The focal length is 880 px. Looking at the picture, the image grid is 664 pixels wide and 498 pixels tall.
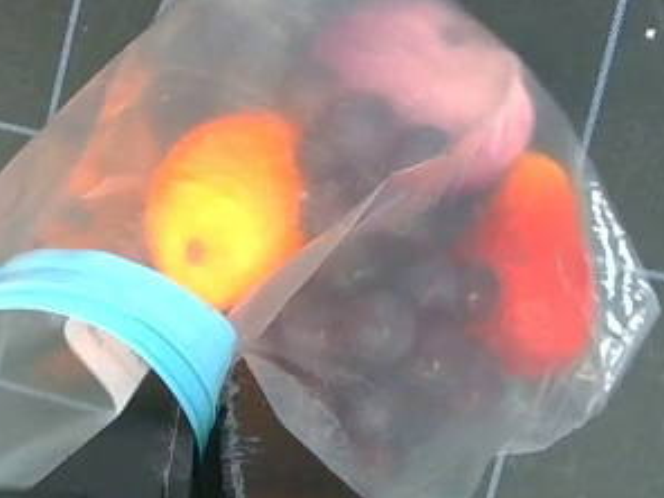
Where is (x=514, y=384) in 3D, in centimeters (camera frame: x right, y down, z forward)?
(7.0, 5.3, 35.5)

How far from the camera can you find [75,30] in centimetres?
36.1

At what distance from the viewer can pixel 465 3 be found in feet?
1.165

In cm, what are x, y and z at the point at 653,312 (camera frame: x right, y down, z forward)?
(12.2, 2.5, 35.5)

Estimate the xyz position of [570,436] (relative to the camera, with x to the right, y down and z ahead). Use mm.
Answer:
(92, 74, 357)

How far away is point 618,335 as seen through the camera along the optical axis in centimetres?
35.4

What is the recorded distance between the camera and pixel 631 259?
0.354 metres

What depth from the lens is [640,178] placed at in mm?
355

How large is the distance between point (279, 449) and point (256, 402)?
1.7 centimetres

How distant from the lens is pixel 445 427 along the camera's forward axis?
359 mm

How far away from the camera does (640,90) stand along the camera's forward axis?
13.94 inches

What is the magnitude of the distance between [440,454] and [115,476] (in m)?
0.287

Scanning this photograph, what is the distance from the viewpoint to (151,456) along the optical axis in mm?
93

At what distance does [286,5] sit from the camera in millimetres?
354
